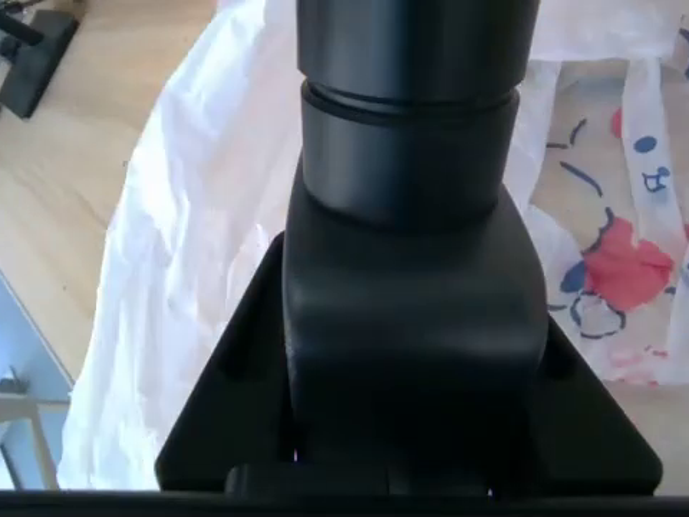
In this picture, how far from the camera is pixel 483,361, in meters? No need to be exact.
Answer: Approximately 0.06 metres.
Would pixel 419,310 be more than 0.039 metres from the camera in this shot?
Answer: yes
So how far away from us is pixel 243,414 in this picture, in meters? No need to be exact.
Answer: I'd estimate 0.07 metres.
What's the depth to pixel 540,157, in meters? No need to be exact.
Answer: 0.21 metres.
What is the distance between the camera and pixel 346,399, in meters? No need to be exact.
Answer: Close to 0.07 metres.
